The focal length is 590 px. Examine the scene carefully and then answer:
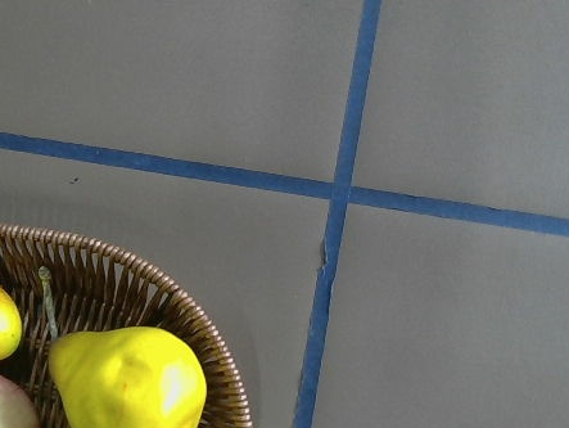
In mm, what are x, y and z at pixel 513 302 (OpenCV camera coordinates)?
(130, 51, 349)

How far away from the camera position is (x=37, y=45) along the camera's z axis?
361 millimetres

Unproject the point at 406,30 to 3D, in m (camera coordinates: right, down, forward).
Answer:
(0.071, -0.108, 0.364)

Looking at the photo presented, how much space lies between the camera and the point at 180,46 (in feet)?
1.186

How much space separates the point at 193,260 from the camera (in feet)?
1.144

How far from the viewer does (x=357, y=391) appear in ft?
1.127

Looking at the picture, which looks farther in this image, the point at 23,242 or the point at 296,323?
the point at 296,323

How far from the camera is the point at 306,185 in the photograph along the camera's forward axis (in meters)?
0.355

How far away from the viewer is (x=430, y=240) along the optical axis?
0.352 metres

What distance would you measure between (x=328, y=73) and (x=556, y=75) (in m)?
0.132

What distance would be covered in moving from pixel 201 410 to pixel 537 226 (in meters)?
0.217

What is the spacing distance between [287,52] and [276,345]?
0.174 m

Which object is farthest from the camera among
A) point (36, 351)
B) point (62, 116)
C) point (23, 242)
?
point (62, 116)

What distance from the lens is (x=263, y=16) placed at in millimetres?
364

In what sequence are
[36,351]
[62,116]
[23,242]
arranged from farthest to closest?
[62,116] → [36,351] → [23,242]

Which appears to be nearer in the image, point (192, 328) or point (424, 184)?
point (192, 328)

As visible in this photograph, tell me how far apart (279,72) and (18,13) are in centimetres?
16.6

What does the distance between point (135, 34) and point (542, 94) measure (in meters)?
0.243

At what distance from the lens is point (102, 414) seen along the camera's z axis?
0.844 ft

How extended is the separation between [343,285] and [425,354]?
0.061 m

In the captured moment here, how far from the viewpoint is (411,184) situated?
0.355 m

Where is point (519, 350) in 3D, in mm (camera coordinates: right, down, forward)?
(134, 78, 347)

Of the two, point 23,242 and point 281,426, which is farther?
point 281,426
